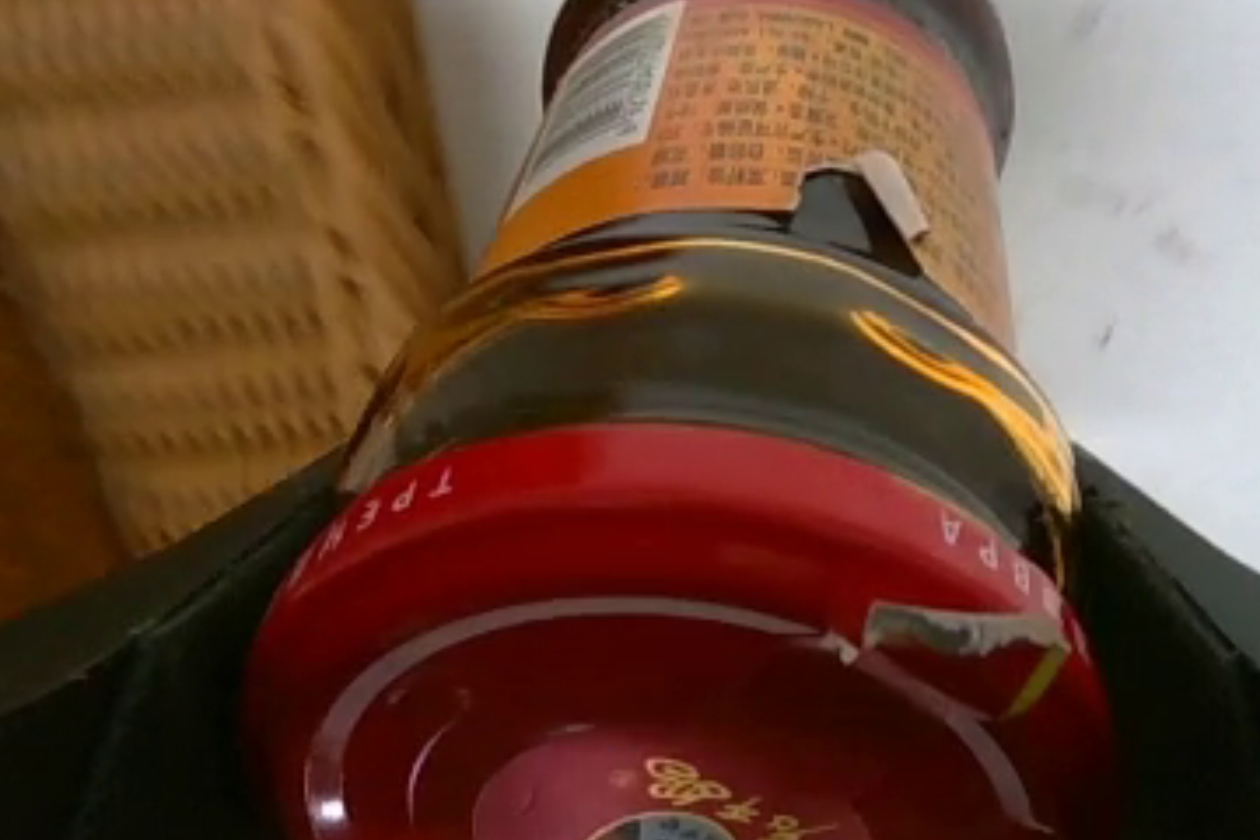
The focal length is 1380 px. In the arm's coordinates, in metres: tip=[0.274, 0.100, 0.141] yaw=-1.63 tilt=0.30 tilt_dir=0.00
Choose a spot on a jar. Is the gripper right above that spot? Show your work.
Jar: pixel (680, 701)
Spot straight below the gripper: (719, 470)
Gap right in the image ~ 0.000 m
Gap up in the image ~ 0.026 m (as if seen from straight overhead; perspective puts the point's pixel below the landing spot)
Image right, in the arm's axes = (cos(yaw), sin(yaw)) = (cos(-1.63), sin(-1.63)) = (-0.059, -0.998)
Image up, in the arm's axes = (-sin(yaw), cos(yaw)) = (0.998, -0.059)
Move = gap right * image right + gap up * image up = 0.000 * (-0.059, -0.998) + 0.026 * (0.998, -0.059) = (0.026, -0.002) m
Goal = tip + move = (0.274, 0.100) + (0.026, -0.002) = (0.300, 0.098) m
Length of the move = sqrt(0.026**2 + (-0.002)**2) = 0.026 m
Lined up (within 0.02 m)? 0.026 >= 0.02, so no
